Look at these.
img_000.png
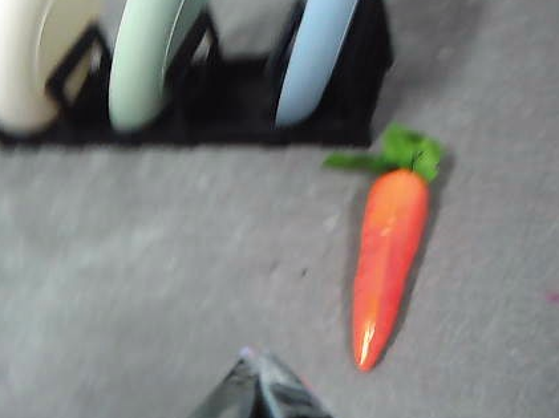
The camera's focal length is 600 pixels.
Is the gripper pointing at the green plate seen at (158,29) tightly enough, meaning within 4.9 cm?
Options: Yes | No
No
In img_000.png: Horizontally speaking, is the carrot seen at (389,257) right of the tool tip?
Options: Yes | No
Yes
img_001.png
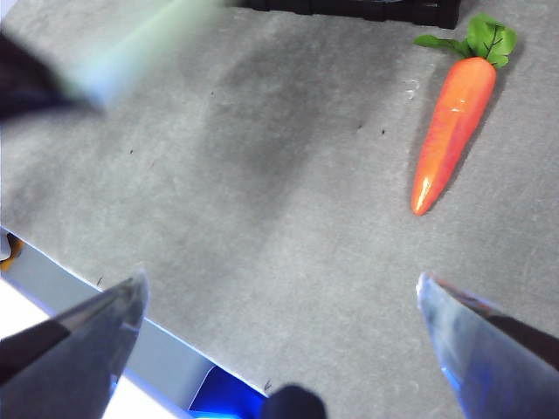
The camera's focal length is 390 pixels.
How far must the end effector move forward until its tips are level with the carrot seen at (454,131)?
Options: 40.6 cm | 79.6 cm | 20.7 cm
20.7 cm
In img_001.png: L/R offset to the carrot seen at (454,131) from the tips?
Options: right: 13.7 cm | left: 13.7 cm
right: 13.7 cm
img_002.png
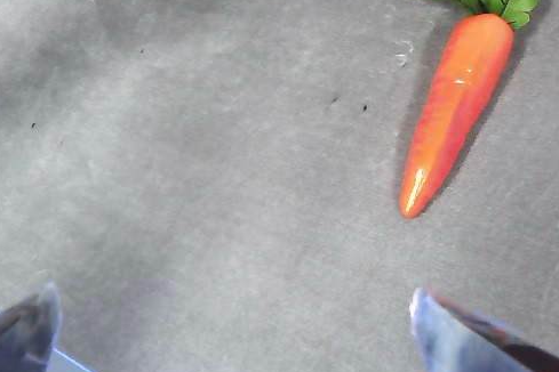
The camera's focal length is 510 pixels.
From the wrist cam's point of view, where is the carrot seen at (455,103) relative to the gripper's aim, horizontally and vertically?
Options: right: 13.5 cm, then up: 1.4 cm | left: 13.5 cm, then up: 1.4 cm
right: 13.5 cm, then up: 1.4 cm
